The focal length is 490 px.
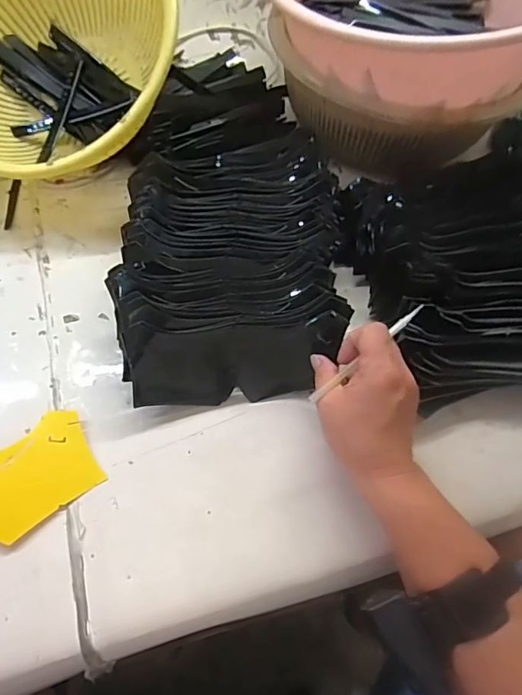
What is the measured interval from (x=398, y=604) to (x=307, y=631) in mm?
642

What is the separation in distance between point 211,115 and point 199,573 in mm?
515

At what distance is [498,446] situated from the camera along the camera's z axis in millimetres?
464

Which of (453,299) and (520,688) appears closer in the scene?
(520,688)

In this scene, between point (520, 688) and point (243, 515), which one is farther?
point (243, 515)

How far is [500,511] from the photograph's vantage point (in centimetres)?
42.9

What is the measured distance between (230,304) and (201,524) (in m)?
0.195

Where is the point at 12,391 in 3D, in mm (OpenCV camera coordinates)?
(-236, 43, 444)

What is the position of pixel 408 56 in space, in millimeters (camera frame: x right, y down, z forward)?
(140, -277, 511)

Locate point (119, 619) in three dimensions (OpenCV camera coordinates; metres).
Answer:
(-0.108, 0.209, 0.347)

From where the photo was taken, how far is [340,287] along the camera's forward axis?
55.7 cm

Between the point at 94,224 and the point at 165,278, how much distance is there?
6.99 inches

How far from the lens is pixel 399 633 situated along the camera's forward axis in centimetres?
33.1

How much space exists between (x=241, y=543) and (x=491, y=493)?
0.228m

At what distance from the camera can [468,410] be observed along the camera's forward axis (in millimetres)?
481

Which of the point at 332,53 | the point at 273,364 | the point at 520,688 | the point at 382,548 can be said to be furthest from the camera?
the point at 332,53

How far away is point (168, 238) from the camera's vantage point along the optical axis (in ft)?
1.499

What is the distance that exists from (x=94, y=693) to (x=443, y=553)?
0.894m

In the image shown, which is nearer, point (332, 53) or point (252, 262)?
point (252, 262)

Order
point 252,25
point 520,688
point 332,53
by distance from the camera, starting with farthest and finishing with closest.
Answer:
point 252,25 > point 332,53 > point 520,688

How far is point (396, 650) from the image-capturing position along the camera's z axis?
32.4 centimetres

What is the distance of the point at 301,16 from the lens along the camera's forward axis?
539 millimetres

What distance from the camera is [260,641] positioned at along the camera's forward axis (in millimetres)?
891
